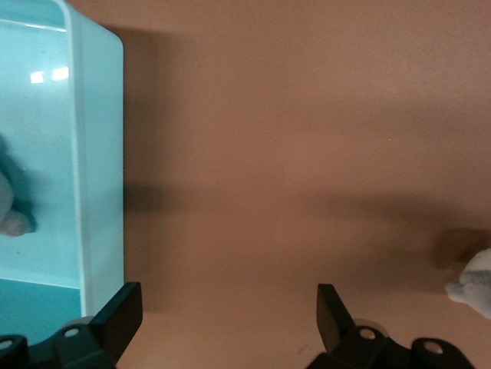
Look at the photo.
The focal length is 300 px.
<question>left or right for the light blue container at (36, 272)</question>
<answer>left</answer>
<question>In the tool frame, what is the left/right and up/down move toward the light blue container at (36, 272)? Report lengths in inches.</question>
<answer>10.1 left and 2.5 down</answer>
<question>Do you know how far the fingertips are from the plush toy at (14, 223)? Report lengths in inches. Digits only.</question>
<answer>12.1</answer>
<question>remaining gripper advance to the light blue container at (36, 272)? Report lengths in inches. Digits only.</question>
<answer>8.0</answer>
